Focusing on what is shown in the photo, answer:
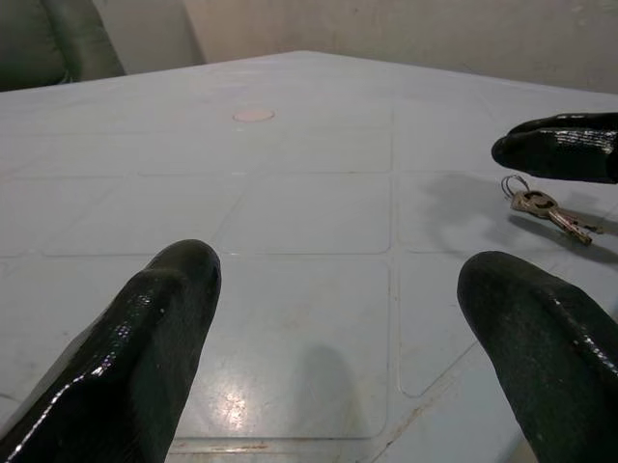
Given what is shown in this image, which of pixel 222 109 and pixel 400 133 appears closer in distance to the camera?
pixel 400 133

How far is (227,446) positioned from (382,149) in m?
0.285

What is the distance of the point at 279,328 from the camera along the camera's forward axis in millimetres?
176

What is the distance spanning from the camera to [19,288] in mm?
203

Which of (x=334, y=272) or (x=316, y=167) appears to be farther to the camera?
(x=316, y=167)

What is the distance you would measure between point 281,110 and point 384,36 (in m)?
0.595

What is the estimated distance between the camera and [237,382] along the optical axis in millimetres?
153

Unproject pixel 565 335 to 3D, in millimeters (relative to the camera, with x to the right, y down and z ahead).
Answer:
(43, 17, 66)

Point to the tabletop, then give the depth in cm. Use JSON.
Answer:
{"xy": [473, 214], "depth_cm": 25.2}

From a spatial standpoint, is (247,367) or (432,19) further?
(432,19)

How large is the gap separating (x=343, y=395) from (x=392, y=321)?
44 millimetres

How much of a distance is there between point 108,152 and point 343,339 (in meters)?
0.314

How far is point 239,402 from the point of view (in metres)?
0.145

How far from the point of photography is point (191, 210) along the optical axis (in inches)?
10.57

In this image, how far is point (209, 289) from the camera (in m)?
0.091

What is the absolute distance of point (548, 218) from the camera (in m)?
0.243

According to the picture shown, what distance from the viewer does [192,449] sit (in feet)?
0.428

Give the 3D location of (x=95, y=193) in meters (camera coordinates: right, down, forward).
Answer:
(-0.165, -0.030, 0.297)
